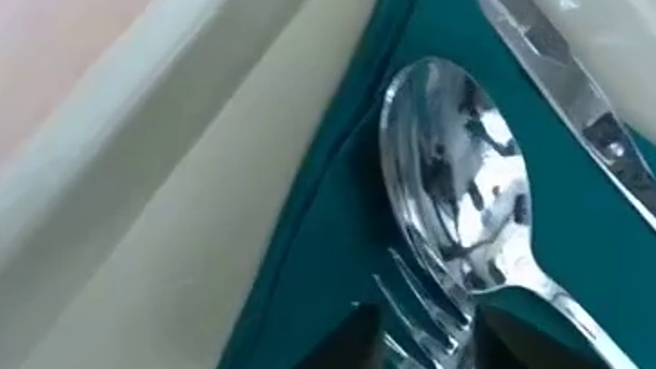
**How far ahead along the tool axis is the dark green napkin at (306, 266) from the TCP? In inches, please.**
1.0 inches

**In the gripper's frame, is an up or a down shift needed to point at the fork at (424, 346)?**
down

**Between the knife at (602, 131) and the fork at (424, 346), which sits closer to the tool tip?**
the fork

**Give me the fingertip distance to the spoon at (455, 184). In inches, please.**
1.8 inches

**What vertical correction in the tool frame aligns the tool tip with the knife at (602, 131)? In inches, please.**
up by 0.9 inches

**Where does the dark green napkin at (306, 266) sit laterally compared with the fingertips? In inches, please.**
left by 0.8 inches

